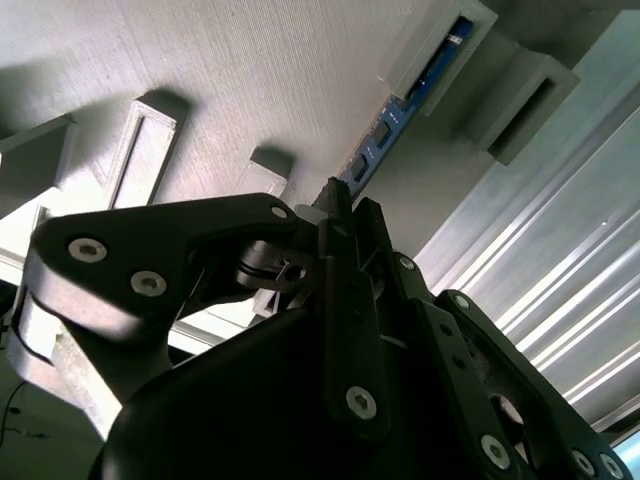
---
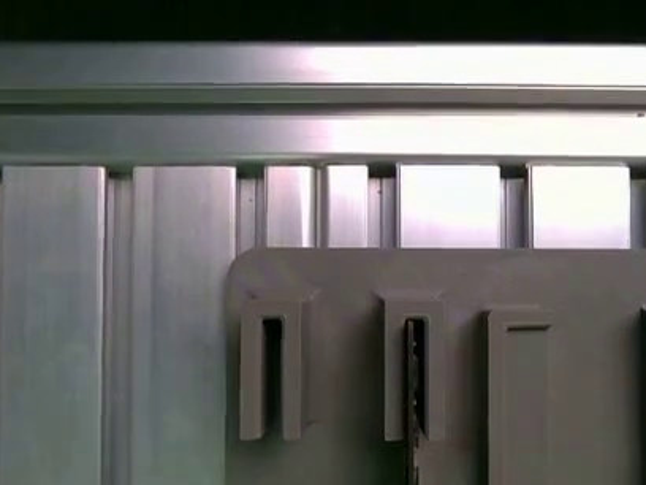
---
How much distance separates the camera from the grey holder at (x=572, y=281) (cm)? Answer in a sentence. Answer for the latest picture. The z-distance from the camera to the grey holder at (x=572, y=281) is 17.7 cm.
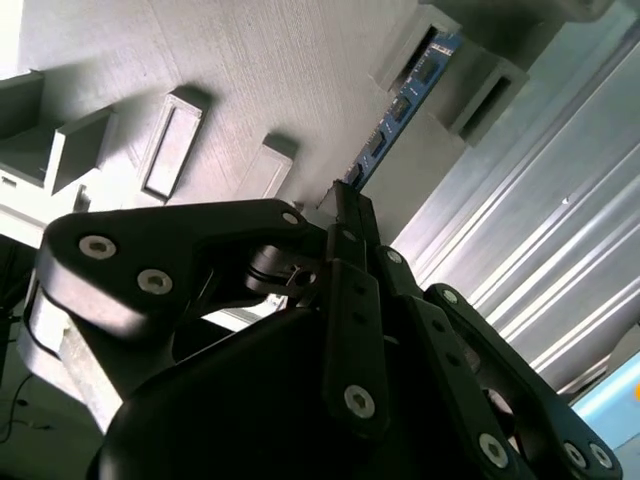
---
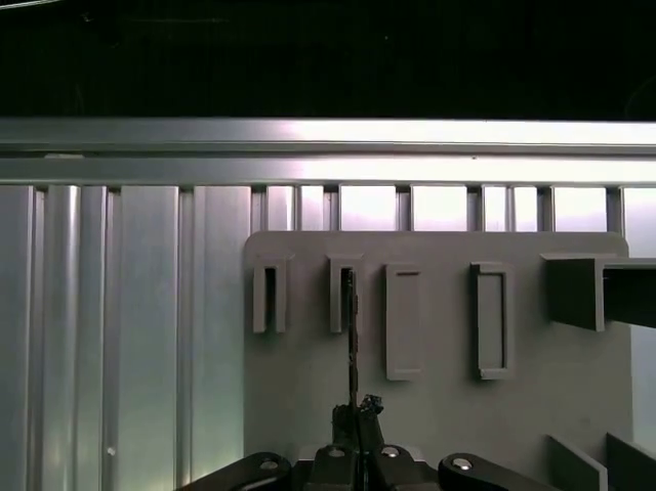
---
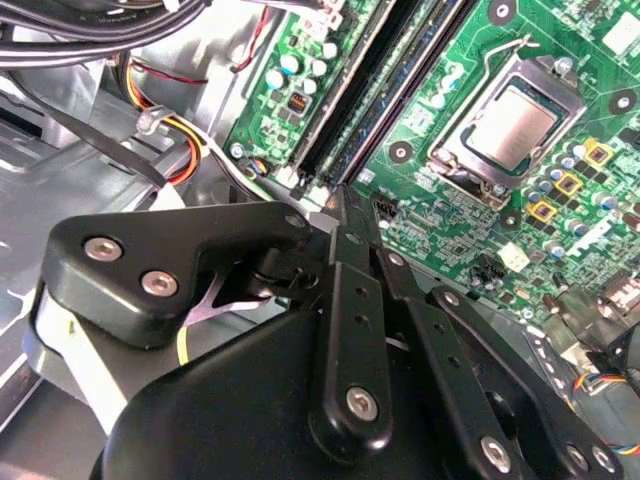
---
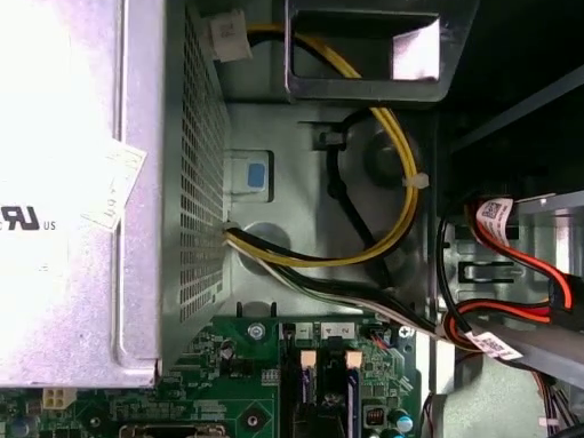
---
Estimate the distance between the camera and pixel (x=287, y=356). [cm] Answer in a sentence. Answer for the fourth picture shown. Judging by eye, pixel (x=287, y=356) is 21.4 cm from the camera.
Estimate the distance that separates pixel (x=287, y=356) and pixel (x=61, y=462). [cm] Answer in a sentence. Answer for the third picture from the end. The Euclidean distance from pixel (x=287, y=356) to pixel (x=61, y=462) measures 13.5 cm.
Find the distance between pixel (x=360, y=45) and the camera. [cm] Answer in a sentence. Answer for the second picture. The distance between the lens and pixel (x=360, y=45) is 19.1 cm.
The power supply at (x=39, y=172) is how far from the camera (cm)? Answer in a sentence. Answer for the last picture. From the lens, the power supply at (x=39, y=172) is about 7.8 cm away.
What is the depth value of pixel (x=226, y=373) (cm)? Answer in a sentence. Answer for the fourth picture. Measured from the camera, pixel (x=226, y=373) is 21.7 cm away.
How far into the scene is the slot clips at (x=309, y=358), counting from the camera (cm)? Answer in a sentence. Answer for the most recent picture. The image puts the slot clips at (x=309, y=358) at a depth of 19.9 cm.
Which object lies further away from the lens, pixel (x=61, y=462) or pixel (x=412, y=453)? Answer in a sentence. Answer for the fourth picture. Looking at pixel (x=61, y=462) and pixel (x=412, y=453), the one further back is pixel (x=61, y=462).
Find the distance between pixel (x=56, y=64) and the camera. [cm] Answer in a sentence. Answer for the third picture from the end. Looking through the camera, pixel (x=56, y=64) is about 99.5 cm away.
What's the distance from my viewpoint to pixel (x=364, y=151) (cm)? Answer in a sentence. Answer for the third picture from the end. The range from the camera to pixel (x=364, y=151) is 22.5 cm.
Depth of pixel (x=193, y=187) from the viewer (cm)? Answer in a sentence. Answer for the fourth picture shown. From the lens, pixel (x=193, y=187) is about 22.1 cm away.
